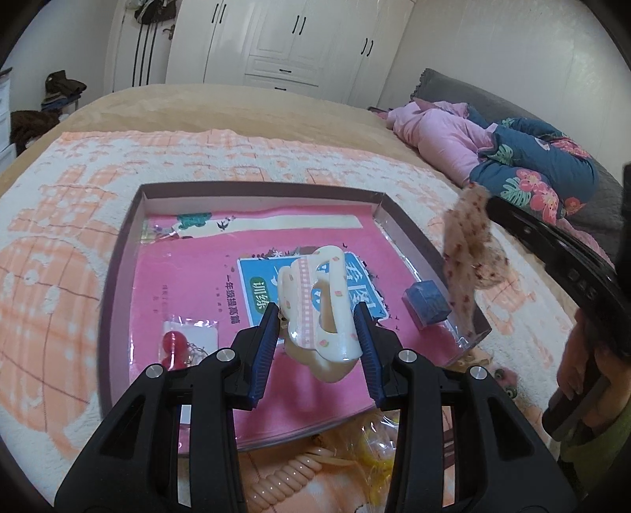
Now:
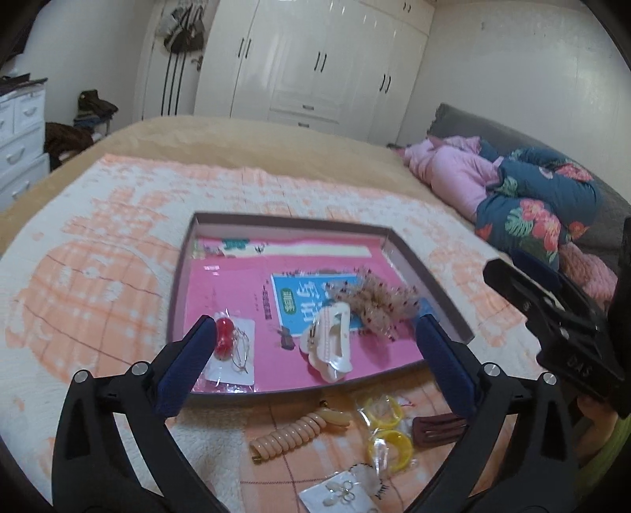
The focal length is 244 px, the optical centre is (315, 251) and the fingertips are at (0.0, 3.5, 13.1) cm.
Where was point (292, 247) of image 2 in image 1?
[265, 220]
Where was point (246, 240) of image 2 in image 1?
[207, 215]
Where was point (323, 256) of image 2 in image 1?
[303, 229]
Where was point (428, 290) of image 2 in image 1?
[431, 268]
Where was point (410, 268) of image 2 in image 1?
[409, 241]
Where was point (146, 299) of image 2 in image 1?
[85, 306]
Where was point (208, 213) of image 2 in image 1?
[159, 184]
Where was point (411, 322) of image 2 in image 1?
[416, 311]
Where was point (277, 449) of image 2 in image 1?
[262, 504]
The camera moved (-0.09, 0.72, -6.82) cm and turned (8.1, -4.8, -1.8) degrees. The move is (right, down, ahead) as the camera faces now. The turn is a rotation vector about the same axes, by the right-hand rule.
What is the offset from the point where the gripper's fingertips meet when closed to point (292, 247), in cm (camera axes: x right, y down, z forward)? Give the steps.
Same point in image 1: (265, 220)
Lens distortion: small
Without the rotation = (265, 220) rotated by (-8.1, 4.8, 1.8) degrees = (287, 254)
Shift in y = 254 - 247 = 7 px, too small to triangulate
Estimated depth ≈ 33.2 cm
Right of the camera = (x - centre x) * depth / focal length = (292 - 315) * 33.2 / 244 = -3.1 cm
Down from the camera = (y - centre y) * depth / focal length = (247 - 251) * 33.2 / 244 = -0.5 cm
Offset = (right, down, depth) - fingertips = (-3.1, -0.5, 33.2) - (0.0, 3.5, 13.1) = (-3.1, -4.0, 20.1) cm
Would the fingertips close on that exact spot? no
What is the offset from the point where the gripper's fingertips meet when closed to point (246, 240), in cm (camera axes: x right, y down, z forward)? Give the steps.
Same point in image 1: (207, 215)
Lens distortion: too large to triangulate
Estimated depth ≈ 31.8 cm
Right of the camera ≈ -9.3 cm
Down from the camera ≈ -1.5 cm
Offset = (right, down, depth) - fingertips = (-9.3, -1.5, 31.8) - (0.0, 3.5, 13.1) = (-9.3, -5.0, 18.7) cm
Would the fingertips close on that exact spot? no
